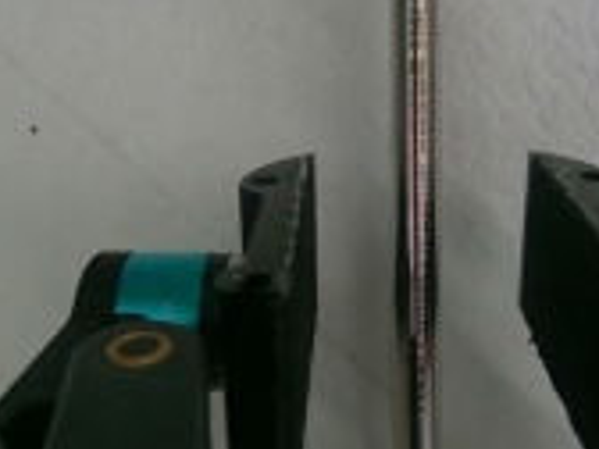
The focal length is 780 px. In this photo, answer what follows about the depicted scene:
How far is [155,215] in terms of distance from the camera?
0.127 m

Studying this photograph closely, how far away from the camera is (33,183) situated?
0.425 ft

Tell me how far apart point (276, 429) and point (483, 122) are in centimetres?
7.0

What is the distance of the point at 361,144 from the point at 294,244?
2.00 inches

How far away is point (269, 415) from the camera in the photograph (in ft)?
0.235

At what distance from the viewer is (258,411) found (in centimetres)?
7.2

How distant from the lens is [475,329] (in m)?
0.119

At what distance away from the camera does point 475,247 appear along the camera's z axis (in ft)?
0.397

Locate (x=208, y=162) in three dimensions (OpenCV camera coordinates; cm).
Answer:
(-1.5, -1.0, 12.7)

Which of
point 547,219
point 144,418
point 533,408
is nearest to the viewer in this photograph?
point 144,418

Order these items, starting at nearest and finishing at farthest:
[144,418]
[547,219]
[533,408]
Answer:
[144,418], [547,219], [533,408]

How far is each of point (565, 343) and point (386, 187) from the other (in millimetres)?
45

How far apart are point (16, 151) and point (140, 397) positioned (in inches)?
3.18

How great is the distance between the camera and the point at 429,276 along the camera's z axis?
0.092 m

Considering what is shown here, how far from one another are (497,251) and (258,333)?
0.062 metres

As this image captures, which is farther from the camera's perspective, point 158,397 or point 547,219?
point 547,219

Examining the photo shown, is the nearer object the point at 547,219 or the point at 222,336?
the point at 222,336

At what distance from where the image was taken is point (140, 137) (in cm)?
12.9

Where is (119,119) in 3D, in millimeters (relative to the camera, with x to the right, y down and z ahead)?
(-30, -18, 130)

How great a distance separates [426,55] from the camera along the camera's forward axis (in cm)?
10.0

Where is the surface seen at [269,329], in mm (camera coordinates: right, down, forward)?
(-3, 9, 69)

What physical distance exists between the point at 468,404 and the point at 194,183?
2.18 inches

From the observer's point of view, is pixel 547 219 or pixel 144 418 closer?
pixel 144 418
